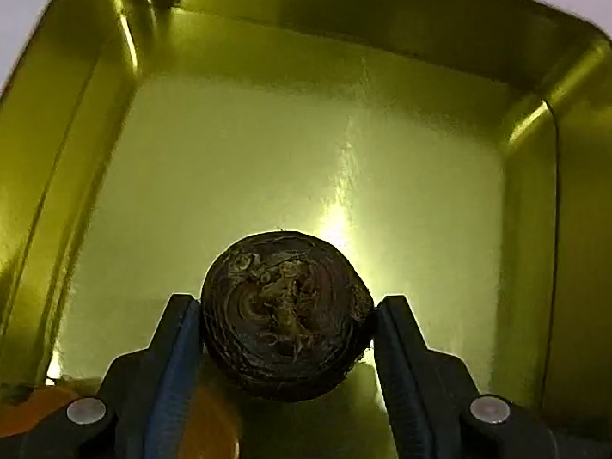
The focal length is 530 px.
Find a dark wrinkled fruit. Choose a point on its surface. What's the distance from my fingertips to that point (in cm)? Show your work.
Where the fingertips would meet: pixel (287, 310), depth ≈ 13.1 cm
Dark wrinkled fruit: pixel (284, 305), depth ≈ 10.8 cm
Forward = object depth - fingertip depth = 10.8 - 13.1 = -2.3 cm
Right of the fingertips ≈ -0.1 cm
Down from the fingertips ≈ -0.7 cm
Straight-line distance = √(forward² + right² + down²) = √((-2.3)² + (-0.1)² + (-0.7)²) = 2.4 cm
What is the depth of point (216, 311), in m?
0.113
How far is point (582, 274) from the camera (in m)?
0.149
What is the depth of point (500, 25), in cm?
16.3
